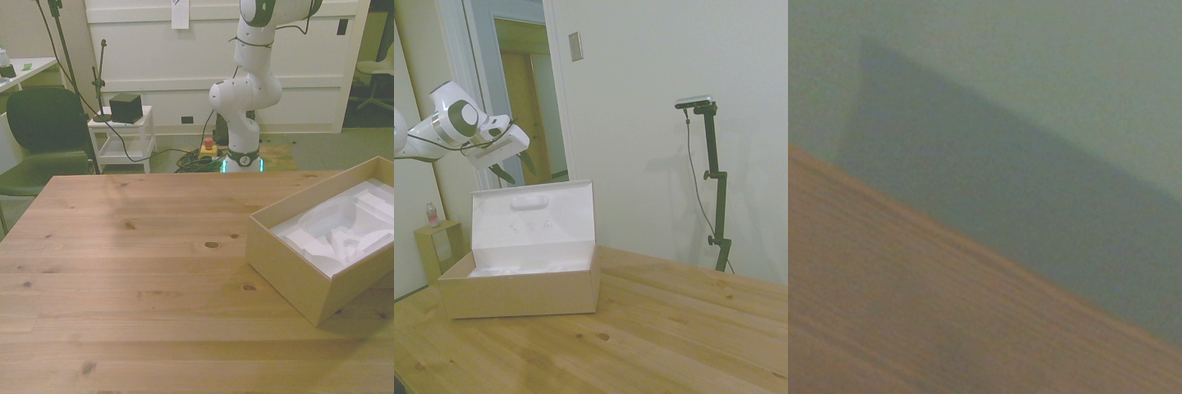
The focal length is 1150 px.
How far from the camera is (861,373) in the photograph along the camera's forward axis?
496 millimetres

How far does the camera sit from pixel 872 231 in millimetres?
532

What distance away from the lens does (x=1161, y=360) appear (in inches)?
21.24

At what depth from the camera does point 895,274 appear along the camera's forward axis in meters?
0.524

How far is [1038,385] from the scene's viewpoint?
20.31 inches

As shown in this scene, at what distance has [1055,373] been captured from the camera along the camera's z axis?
1.709 ft

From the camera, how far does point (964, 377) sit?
508 mm

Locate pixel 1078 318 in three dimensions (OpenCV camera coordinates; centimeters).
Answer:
(4.3, 5.7, 53.8)

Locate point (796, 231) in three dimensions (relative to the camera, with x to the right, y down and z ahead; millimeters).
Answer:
(-84, 15, 521)

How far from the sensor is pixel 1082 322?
0.539 m

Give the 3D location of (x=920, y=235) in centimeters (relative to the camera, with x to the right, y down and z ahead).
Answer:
(-3.0, 1.8, 53.7)

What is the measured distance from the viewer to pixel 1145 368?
21.06 inches
